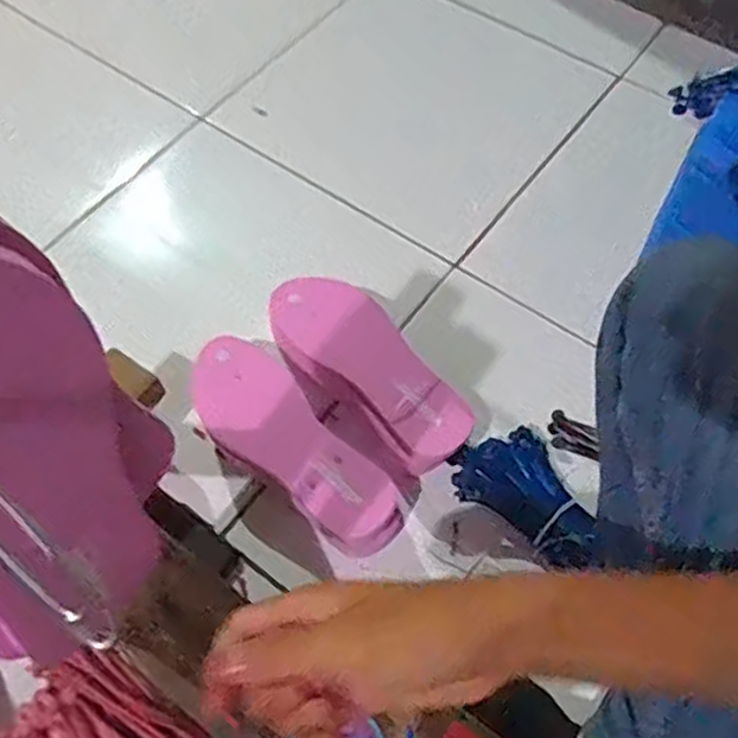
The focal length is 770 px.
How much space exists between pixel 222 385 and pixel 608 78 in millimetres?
656

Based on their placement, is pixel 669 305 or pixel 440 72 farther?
pixel 440 72

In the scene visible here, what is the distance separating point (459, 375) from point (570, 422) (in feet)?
0.402

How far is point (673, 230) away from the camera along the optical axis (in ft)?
2.198

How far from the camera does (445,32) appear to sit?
1.103m

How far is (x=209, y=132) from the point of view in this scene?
95.8 cm

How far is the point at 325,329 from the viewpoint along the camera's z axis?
0.738 m

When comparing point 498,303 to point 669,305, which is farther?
point 498,303

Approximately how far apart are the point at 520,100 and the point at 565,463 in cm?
56.8

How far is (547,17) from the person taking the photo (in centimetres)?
111.1

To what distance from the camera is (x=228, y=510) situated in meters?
0.734

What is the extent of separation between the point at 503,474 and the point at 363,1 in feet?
2.461

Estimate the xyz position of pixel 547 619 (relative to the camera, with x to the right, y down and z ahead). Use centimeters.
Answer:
(8.2, 11.5, 35.3)

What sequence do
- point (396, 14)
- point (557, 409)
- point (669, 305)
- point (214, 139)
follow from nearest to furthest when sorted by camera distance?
point (669, 305), point (557, 409), point (214, 139), point (396, 14)

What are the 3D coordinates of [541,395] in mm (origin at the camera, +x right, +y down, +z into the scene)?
(176, 27, 781)

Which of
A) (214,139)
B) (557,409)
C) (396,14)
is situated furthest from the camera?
(396,14)

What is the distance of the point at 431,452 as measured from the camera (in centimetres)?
70.2

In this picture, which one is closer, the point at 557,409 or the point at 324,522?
the point at 324,522

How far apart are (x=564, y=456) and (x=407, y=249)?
0.997 feet

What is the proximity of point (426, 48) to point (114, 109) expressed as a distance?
0.450 meters

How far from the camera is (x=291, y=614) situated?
1.140 feet

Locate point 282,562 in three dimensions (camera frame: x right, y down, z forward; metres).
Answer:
(-0.080, 0.180, 0.712)

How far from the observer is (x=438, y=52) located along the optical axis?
1.104m
